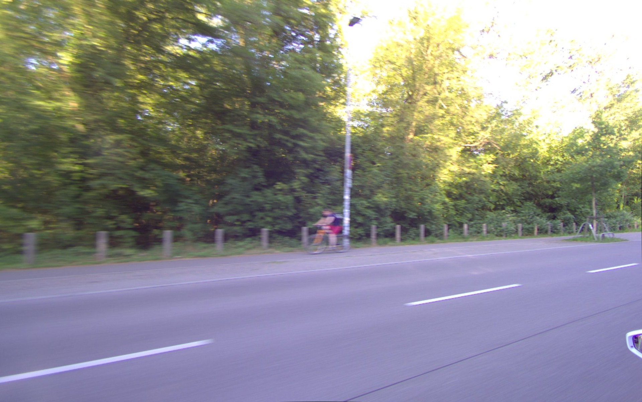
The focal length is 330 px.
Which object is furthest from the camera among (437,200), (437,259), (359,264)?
(437,200)

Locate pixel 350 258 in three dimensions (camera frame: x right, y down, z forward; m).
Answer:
(0.77, 1.51, 9.50)

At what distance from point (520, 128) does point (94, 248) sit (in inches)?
923

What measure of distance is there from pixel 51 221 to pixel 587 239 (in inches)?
851

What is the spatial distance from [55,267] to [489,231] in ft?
62.7

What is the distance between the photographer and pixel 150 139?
518 inches

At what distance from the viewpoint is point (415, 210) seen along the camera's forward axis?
16367 mm

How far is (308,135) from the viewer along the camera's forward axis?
12422 millimetres

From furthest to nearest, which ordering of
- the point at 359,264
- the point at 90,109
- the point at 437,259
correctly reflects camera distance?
the point at 90,109
the point at 437,259
the point at 359,264

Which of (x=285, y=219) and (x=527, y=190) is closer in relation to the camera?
(x=285, y=219)

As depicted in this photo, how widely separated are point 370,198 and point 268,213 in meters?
4.48

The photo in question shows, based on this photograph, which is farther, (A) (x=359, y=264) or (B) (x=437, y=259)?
(B) (x=437, y=259)

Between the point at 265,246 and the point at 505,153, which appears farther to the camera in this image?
the point at 505,153

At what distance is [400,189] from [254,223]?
668 centimetres

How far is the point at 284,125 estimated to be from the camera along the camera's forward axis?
12258mm

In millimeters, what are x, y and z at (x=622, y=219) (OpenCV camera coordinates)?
(23753, 1242, 26168)

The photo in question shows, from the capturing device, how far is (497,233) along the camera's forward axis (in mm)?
18921

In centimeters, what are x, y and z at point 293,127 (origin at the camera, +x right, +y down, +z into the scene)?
(-131, -315, 1417)

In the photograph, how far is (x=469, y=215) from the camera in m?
19.5

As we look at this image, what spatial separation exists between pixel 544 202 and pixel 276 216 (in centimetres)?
1993

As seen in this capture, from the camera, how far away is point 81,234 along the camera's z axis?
434 inches

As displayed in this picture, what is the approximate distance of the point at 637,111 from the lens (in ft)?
99.9

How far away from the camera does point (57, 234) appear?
36.6ft
